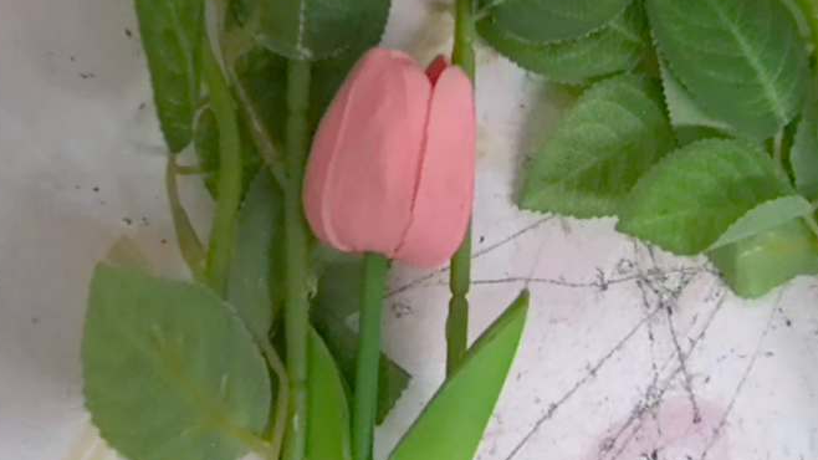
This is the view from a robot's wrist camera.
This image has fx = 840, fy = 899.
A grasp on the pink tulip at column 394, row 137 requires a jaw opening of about 3.4 cm.
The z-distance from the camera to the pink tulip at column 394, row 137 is 17.3 cm.
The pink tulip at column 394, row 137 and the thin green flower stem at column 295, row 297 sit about 4.3 cm from each other.
